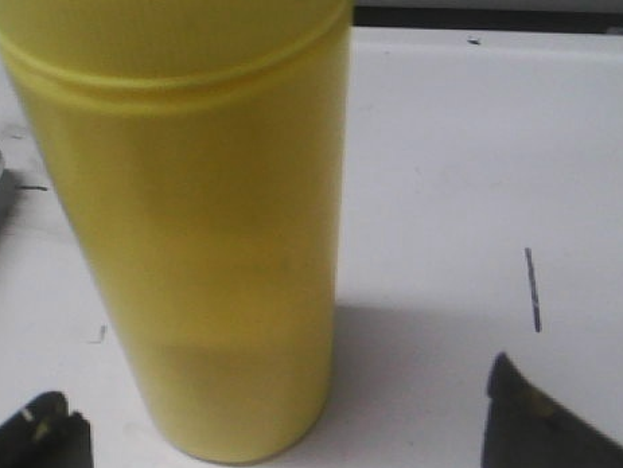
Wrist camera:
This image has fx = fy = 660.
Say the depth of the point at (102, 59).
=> 94 millimeters
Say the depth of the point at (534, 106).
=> 318 millimeters
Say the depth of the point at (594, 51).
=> 346 millimeters
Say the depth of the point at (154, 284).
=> 135 millimeters
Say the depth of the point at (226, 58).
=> 96 millimeters
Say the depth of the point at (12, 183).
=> 284 millimeters
